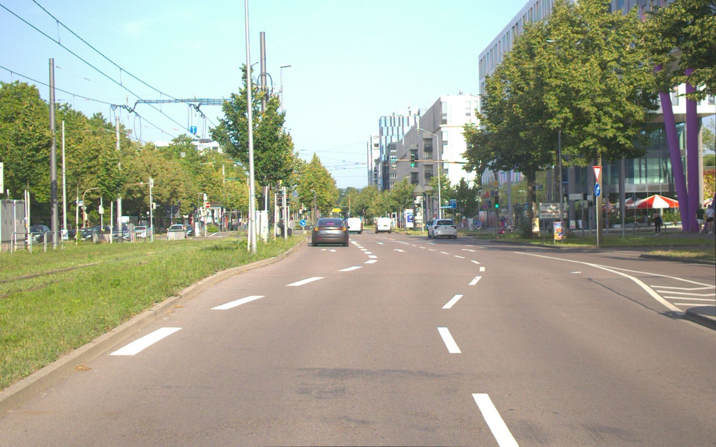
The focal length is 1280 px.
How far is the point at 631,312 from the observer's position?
18643mm

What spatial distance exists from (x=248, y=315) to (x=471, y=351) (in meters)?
5.40

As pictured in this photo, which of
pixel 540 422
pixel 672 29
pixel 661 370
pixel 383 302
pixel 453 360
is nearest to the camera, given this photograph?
pixel 540 422

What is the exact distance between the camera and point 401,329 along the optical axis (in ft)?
52.8

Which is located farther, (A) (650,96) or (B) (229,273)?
(A) (650,96)

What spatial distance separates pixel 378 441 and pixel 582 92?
5215cm

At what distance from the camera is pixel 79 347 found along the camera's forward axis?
42.4ft

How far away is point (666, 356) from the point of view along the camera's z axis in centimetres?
1318

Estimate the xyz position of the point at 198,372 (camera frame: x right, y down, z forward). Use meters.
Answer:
(-1.45, 1.41, 11.79)

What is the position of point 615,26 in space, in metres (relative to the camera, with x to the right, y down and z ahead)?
(12.02, -8.83, 59.00)

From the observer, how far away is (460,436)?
8554 mm

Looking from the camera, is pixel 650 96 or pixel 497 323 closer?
pixel 497 323

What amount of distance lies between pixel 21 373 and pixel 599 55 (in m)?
50.0

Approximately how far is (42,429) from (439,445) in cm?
271

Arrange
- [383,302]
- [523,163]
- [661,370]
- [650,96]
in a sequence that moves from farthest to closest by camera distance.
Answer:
[523,163], [650,96], [383,302], [661,370]

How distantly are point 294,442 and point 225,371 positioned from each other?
3554mm

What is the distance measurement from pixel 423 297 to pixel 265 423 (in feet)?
41.6

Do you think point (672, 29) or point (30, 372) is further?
point (672, 29)

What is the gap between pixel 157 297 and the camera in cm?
1877

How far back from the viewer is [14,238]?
51719 mm

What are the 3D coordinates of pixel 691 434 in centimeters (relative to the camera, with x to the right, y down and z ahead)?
(224, 143, 852)

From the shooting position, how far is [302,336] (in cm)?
1513

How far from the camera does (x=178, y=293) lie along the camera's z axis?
66.6 ft
